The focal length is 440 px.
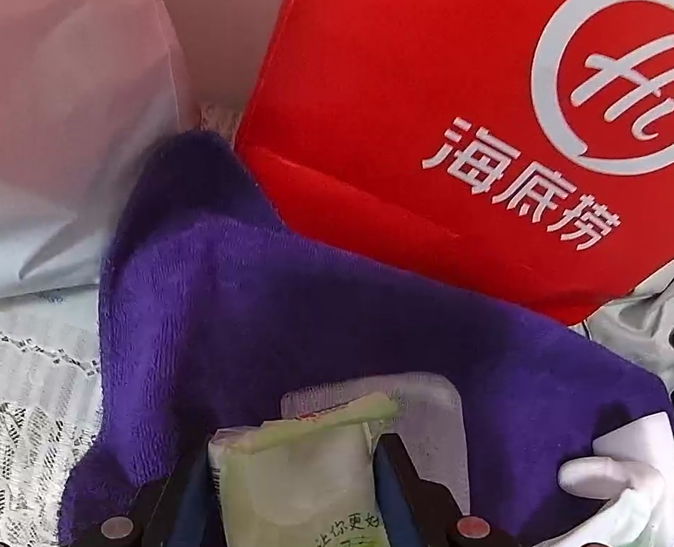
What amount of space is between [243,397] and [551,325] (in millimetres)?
163

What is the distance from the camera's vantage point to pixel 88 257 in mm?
138

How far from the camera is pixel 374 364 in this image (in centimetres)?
17.8

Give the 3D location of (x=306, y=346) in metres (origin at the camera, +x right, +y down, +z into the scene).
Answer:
(-0.012, 0.028, 0.166)

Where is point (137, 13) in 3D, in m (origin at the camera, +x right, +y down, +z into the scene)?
(-0.055, -0.079, 0.103)

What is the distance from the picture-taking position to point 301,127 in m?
0.155

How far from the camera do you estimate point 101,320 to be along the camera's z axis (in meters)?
0.133

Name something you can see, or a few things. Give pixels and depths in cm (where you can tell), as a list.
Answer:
- purple towel (229, 302): 15.0 cm
- white glove (620, 479): 17.7 cm
- red paper bag (514, 51): 11.8 cm
- clear packet (422, 408)
- green tissue pack (301, 537): 10.2 cm

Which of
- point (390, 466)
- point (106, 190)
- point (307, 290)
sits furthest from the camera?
point (307, 290)

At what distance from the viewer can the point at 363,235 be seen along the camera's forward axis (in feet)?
0.637

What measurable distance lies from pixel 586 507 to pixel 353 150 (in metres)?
0.234

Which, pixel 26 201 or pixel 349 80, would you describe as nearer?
pixel 26 201

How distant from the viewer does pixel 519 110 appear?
0.444 feet

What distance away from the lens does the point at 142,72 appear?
0.119m

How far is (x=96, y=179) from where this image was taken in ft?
0.415

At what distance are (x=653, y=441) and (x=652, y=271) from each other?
94 millimetres

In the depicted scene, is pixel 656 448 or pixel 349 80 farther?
pixel 656 448

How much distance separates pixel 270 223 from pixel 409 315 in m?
0.069
